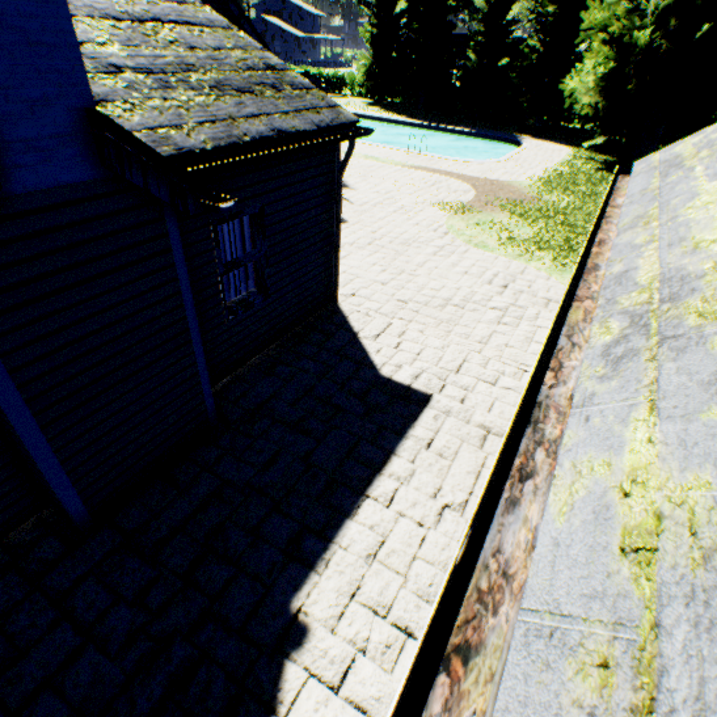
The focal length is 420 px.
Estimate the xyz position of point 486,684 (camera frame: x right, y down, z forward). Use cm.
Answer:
(34, 86, 109)

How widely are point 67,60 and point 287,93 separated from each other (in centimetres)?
374

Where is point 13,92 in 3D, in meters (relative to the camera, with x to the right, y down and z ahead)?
(-2.37, -1.83, 2.94)

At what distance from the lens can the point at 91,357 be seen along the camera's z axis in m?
4.11

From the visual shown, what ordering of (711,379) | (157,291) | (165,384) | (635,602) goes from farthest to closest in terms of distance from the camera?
1. (165,384)
2. (157,291)
3. (711,379)
4. (635,602)

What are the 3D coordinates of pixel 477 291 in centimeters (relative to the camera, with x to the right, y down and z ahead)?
(287, -160, 1002)

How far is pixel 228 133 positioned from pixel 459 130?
96.6 feet

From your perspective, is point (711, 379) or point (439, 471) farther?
point (439, 471)

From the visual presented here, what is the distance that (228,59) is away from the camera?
226 inches

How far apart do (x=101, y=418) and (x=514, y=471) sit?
14.3 feet

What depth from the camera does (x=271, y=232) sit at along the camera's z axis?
669 cm

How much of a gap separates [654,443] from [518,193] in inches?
729

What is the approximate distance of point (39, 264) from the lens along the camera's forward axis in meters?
3.45

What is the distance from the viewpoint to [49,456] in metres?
4.08

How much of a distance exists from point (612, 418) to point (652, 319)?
76 cm

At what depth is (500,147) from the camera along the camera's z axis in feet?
95.3

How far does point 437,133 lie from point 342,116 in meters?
27.5

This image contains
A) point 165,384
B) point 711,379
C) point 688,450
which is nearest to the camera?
point 688,450

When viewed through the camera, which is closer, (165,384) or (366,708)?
(366,708)

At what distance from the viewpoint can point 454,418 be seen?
6.51 m

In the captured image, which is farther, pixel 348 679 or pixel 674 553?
pixel 348 679

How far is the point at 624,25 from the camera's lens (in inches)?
815

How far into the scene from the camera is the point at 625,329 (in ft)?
6.50
